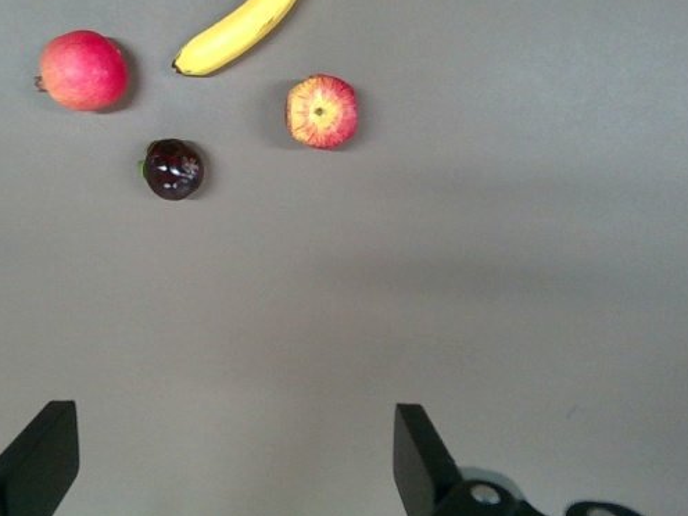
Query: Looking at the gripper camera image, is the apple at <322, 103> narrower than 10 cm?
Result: yes
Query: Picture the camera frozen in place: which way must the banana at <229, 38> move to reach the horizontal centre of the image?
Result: right
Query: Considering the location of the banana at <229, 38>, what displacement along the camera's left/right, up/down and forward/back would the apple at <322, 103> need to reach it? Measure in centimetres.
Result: 8.6 cm left, then 6.6 cm up, then 1.6 cm forward
